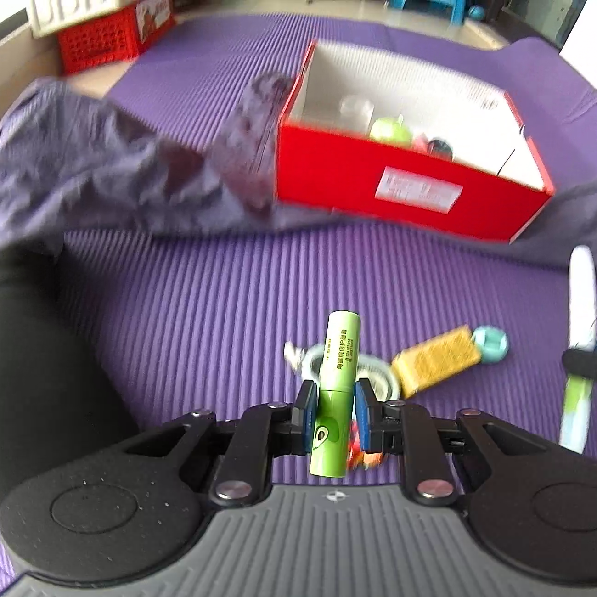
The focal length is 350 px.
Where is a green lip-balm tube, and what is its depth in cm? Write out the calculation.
Position in the image: (336, 391)
Endpoints: (326, 477), (344, 310)
Apparent size = sqrt((344 - 326)^2 + (477 - 310)^2) = 168 px
True size ≈ 7.6 cm
Depth = focal length * true size / apparent size = 350 * 7.6 / 168 = 15.8 cm
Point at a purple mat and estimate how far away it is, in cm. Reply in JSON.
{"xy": [164, 322], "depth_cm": 27.9}
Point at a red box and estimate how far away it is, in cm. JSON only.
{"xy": [408, 193], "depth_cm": 31.8}
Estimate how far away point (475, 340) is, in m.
0.298
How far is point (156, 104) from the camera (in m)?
0.439
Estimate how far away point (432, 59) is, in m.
0.673
